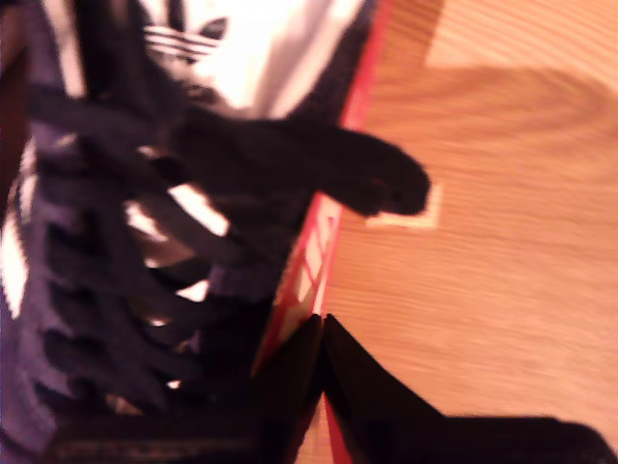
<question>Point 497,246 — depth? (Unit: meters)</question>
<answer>0.182 m</answer>
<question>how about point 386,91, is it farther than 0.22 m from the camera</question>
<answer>no</answer>
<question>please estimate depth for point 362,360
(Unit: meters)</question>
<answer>0.099 m</answer>
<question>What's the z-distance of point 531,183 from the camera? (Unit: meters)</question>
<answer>0.182 m</answer>
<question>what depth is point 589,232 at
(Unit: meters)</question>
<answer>0.184 m</answer>
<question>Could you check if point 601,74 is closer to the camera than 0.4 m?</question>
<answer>yes</answer>
